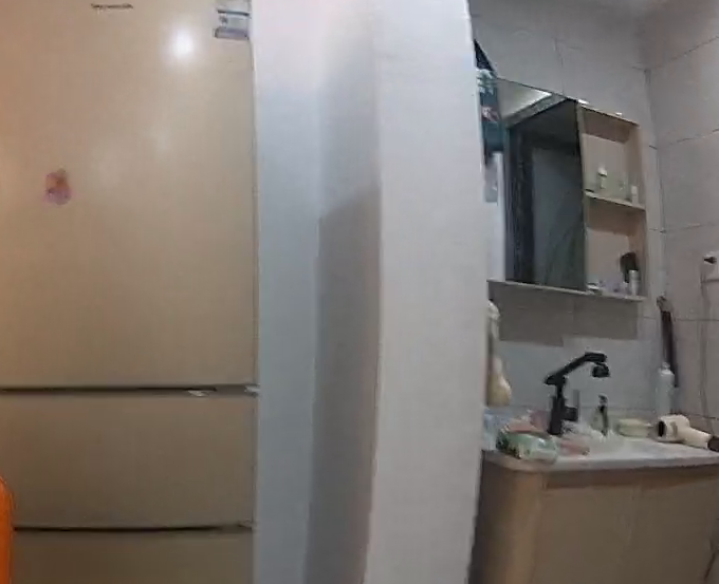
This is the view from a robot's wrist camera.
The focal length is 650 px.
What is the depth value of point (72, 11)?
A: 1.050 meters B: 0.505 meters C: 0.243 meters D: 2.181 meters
A
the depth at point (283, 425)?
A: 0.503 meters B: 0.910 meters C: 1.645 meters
C
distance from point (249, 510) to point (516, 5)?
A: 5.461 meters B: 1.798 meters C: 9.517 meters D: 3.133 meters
B
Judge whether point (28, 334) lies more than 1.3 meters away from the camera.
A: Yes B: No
B
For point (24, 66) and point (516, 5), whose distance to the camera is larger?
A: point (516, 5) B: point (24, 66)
A
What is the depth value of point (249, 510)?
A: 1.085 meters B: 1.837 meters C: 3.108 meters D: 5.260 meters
A
